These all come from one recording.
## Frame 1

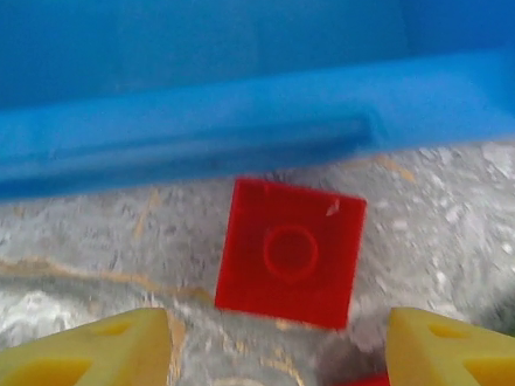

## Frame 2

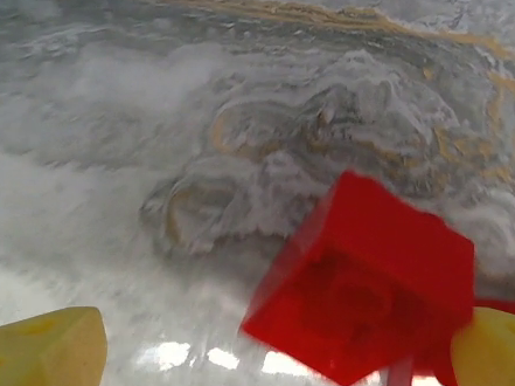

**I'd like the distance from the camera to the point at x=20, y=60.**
About 11.5 centimeters.

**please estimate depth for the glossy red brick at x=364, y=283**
About 8.9 centimeters.

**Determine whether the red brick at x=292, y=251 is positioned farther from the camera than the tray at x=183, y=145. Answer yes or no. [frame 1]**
Yes.

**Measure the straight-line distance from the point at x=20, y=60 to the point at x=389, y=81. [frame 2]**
About 9.3 centimeters.

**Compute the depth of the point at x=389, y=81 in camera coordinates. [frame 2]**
About 10.9 centimeters.

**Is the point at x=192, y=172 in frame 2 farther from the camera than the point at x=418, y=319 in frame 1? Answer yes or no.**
Yes.

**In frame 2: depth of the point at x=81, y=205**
About 12.2 centimeters.

